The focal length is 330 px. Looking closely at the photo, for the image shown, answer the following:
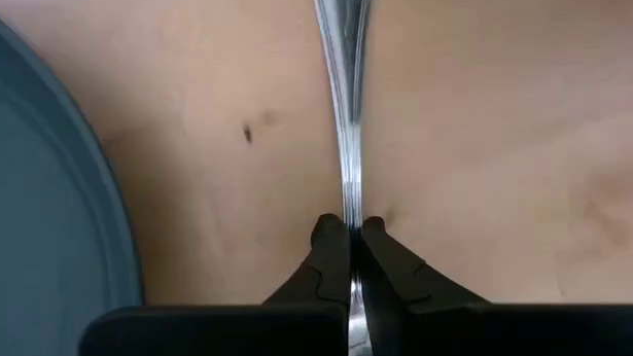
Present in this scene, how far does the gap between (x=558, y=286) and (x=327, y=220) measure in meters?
0.076

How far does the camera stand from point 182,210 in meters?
0.096

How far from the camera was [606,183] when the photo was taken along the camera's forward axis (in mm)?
104

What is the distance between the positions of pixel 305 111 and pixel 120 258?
0.212ft

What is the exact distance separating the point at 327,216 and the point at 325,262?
0.024m

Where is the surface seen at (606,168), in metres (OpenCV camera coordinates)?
(0.093, -0.003, 0.104)

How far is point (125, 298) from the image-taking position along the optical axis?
0.292ft

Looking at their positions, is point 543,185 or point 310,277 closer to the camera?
point 310,277

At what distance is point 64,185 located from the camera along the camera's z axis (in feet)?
0.296

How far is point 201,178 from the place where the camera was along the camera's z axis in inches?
3.78

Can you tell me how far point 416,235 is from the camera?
10.0 centimetres

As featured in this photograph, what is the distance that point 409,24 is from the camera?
101 millimetres

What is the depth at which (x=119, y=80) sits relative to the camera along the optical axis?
0.311 ft

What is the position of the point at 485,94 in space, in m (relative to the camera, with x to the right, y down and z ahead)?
(0.052, -0.026, 0.102)

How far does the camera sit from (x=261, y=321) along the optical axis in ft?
0.113

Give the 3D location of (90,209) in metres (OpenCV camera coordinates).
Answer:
(-0.061, 0.009, 0.090)

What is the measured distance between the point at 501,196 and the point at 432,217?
0.076 ft

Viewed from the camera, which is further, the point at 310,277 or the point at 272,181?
the point at 272,181

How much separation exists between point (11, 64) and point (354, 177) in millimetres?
98
